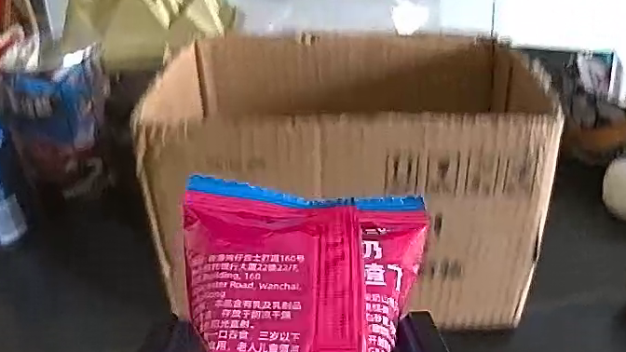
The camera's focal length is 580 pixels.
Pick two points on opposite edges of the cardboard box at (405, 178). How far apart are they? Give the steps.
True span ≈ 22.6 cm
Opposite edges: (137, 166), (550, 186)
Span in pixels = √((550 − 137)² + (186 − 166)²) = 413 px
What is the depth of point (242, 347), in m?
0.104
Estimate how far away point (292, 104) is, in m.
0.437
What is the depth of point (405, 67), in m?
0.412
